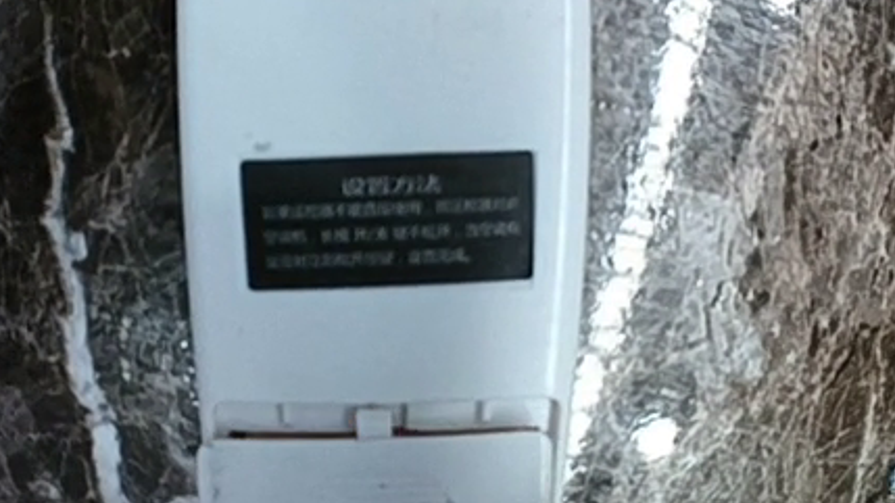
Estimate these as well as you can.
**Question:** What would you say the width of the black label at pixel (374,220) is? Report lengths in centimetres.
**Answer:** roughly 1.6 centimetres

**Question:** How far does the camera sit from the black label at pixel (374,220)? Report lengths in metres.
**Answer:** I'd estimate 0.088 metres.

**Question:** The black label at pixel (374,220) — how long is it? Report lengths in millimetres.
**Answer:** About 36 millimetres.

